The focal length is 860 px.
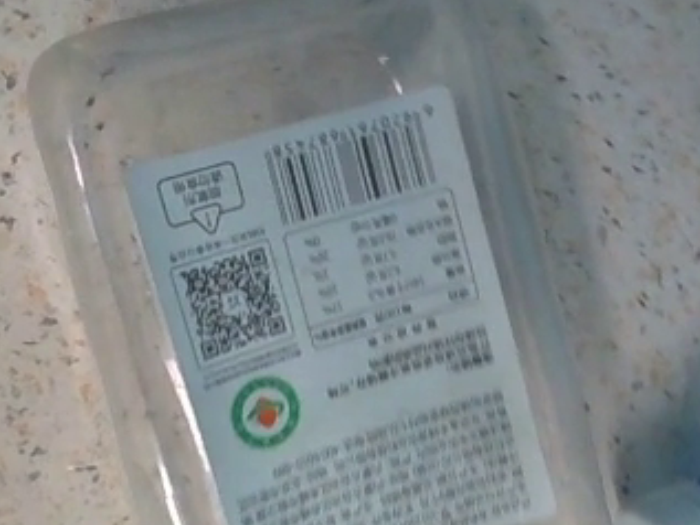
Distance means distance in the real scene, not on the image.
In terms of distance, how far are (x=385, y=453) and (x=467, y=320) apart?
0.028 meters

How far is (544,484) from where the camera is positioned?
164mm

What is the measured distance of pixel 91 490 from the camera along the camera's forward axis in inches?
7.61

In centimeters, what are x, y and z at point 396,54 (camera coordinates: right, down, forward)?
(0.8, -3.7, 15.2)

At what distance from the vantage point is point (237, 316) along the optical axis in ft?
0.485

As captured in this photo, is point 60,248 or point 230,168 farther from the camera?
point 60,248

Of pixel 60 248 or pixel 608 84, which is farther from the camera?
pixel 608 84

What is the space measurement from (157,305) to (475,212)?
0.059 meters

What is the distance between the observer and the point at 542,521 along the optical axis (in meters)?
0.165

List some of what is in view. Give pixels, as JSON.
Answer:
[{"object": "flat clear bottle", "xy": [332, 373]}]

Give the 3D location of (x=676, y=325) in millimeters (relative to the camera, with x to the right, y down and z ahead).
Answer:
(87, 17, 230)

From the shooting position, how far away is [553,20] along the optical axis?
21.7 cm

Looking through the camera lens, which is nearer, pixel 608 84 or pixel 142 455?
pixel 142 455

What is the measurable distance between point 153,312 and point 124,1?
0.262ft

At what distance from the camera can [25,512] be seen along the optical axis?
190 mm

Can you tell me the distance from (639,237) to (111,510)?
14.7cm

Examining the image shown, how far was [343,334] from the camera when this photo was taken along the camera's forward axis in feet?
0.503

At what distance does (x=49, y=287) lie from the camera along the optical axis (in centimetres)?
18.9
